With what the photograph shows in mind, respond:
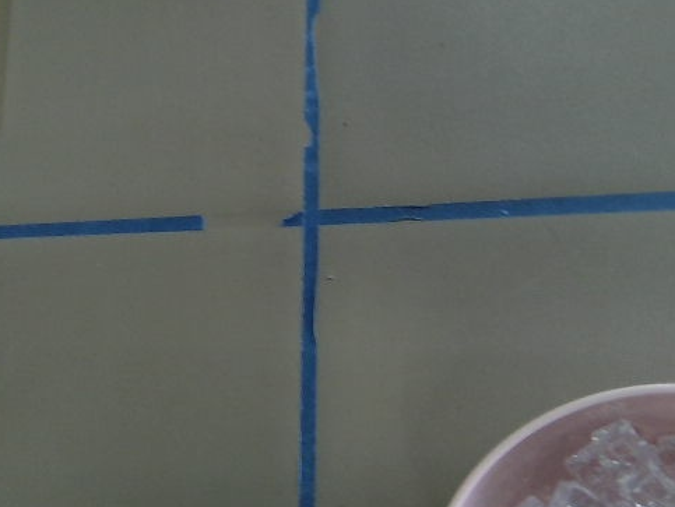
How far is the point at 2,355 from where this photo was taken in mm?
435

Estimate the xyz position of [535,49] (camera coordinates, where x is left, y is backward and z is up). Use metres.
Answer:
(-0.114, -0.383, 0.117)

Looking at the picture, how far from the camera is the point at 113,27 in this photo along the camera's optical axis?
45.3cm

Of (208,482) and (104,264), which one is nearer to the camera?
(208,482)

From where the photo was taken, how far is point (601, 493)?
0.307 m

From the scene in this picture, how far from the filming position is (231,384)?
39.3cm

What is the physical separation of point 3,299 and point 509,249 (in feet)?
1.117

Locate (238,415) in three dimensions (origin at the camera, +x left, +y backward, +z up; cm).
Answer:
(6.1, -39.0, -9.9)

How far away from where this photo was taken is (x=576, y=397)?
0.350 metres

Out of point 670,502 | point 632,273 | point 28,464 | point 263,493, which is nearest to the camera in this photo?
point 670,502

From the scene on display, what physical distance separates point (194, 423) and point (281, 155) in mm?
177

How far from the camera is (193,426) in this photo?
0.395 meters

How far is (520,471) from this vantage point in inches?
11.81

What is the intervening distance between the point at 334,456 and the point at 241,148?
7.87 inches

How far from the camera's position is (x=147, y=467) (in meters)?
0.398

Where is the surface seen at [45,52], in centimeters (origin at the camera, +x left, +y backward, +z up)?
(21.3, -46.4, 14.7)

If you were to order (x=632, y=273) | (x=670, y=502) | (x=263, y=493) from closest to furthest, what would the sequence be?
(x=670, y=502)
(x=632, y=273)
(x=263, y=493)

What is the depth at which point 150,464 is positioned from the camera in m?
0.397

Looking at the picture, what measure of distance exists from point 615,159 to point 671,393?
15.0cm

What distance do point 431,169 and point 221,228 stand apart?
0.445 feet

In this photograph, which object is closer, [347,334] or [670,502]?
[670,502]

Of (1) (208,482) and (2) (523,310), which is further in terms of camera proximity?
(1) (208,482)

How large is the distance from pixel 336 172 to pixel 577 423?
0.200 meters
